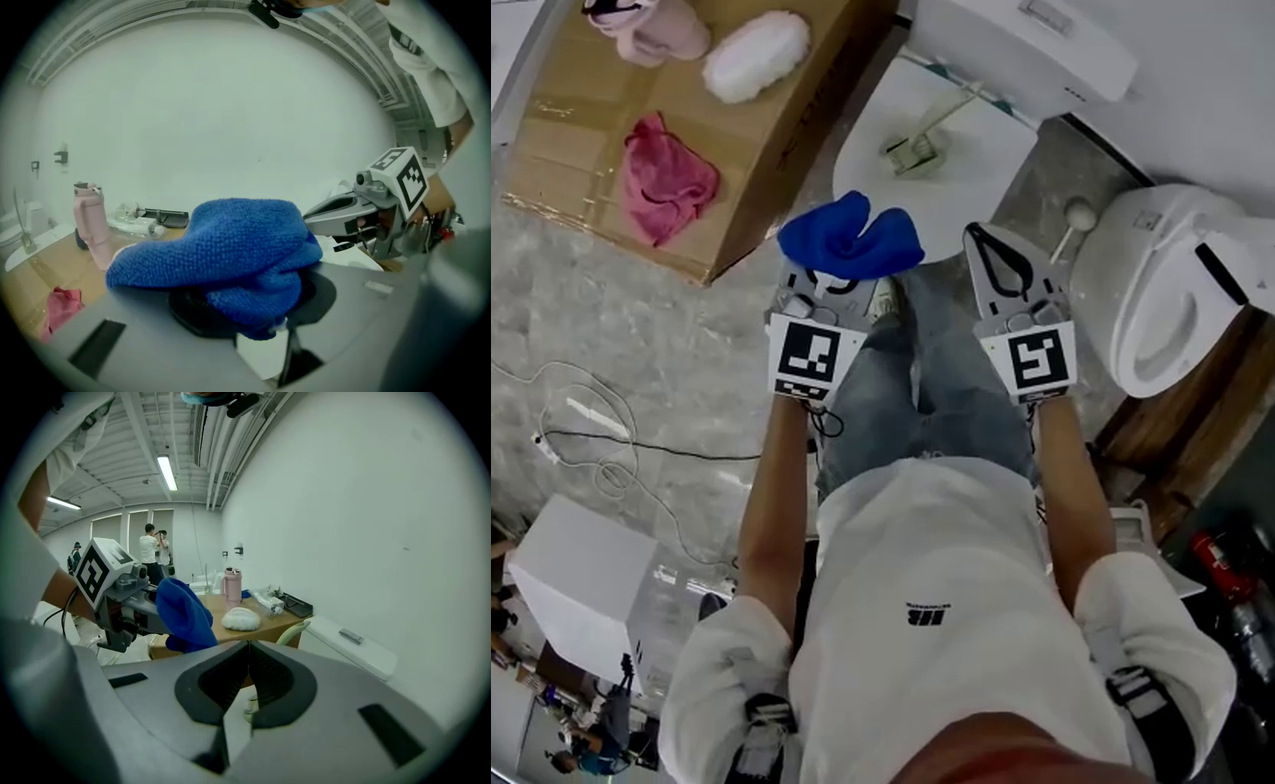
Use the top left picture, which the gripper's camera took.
Of point (185, 197) and point (305, 193), the more distant from the viewpoint is point (305, 193).
The straight-line distance between point (332, 155) and point (305, 193) is 0.425m.
In this image, the depth of point (253, 106) is roughly 0.616m.
For point (332, 155) versus point (211, 110), closer to the camera is point (211, 110).
